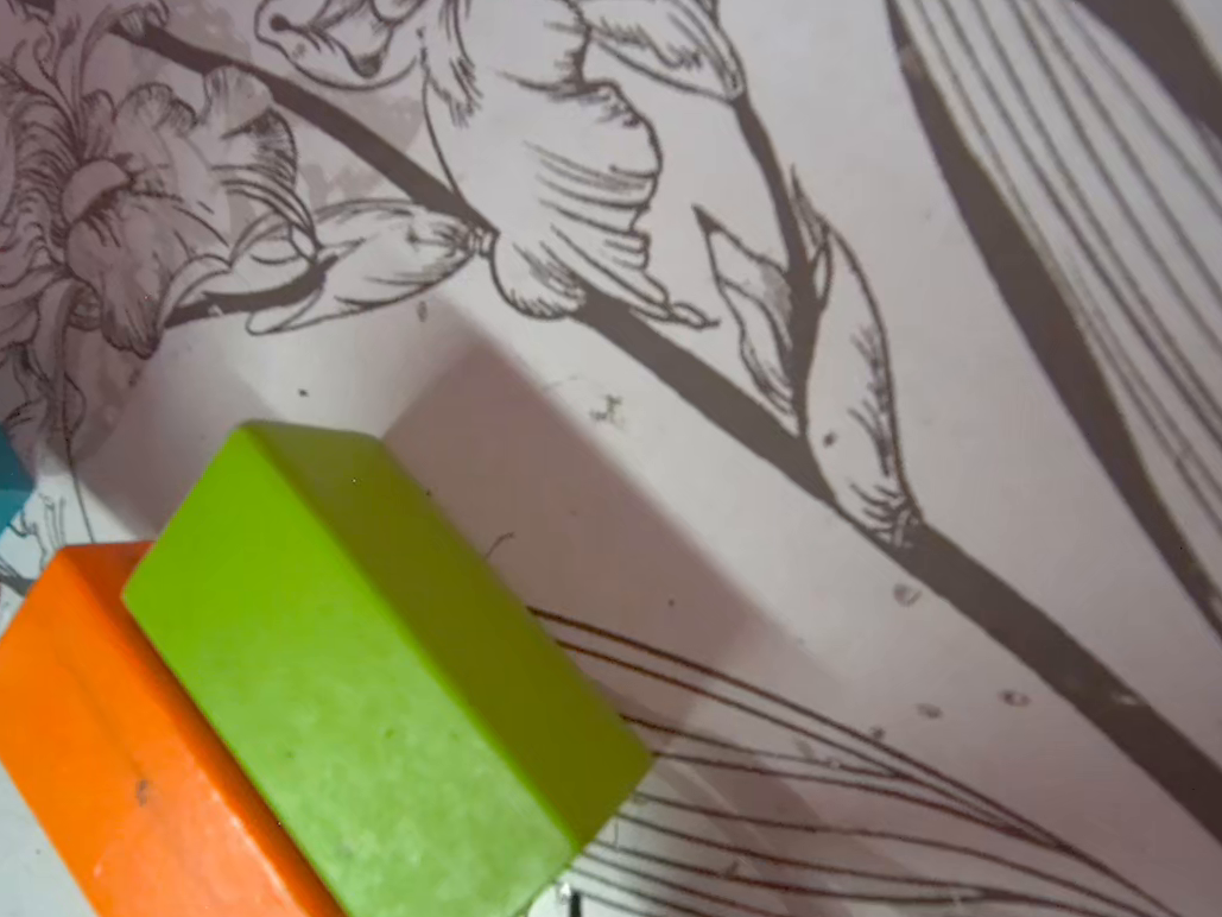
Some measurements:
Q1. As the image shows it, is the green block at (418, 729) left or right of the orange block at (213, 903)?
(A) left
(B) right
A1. B

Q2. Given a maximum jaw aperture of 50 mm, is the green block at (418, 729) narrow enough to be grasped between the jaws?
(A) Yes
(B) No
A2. A

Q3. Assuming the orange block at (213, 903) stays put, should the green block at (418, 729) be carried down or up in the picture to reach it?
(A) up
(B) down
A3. B

